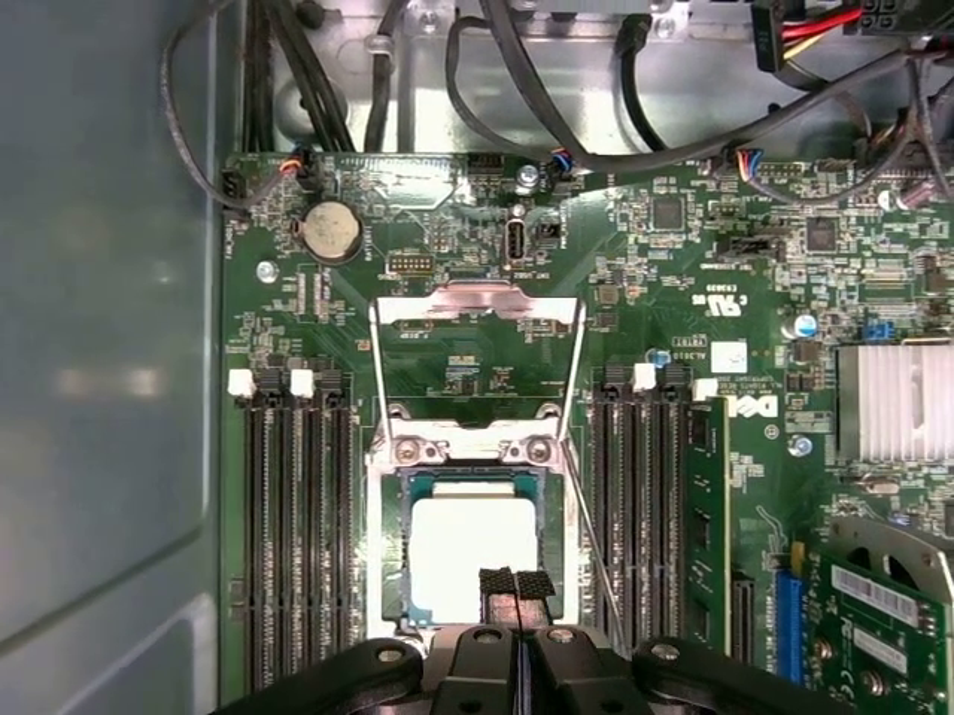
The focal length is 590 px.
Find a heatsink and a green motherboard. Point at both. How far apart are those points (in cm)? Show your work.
Heatsink: pixel (896, 388), depth ≈ 20.8 cm
Green motherboard: pixel (449, 331), depth ≈ 21.4 cm
Offset in the image plane ≈ 16.1 cm
Depth offset = 21.4 - 20.8 = 0.6 cm
Total distance = √(offset in the image plane² + depth offset²) = √(16.1² + 0.6²) = 16.1 cm
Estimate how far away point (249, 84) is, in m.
0.227
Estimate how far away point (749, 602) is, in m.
0.205
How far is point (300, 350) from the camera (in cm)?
21.3
